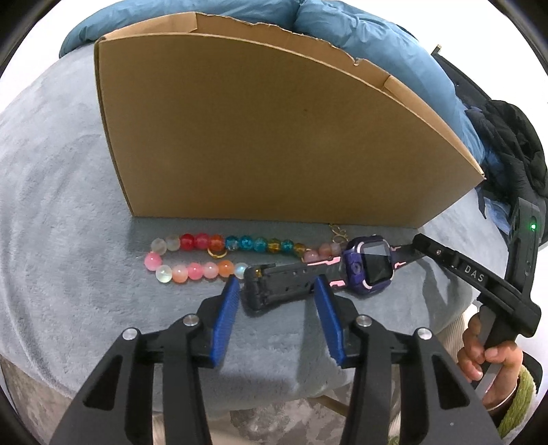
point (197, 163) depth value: 4 inches
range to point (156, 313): 4 inches
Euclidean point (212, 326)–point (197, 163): 3 inches
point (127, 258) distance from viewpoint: 4 inches
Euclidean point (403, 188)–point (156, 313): 7 inches
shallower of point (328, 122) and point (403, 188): point (328, 122)
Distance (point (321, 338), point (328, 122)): 5 inches
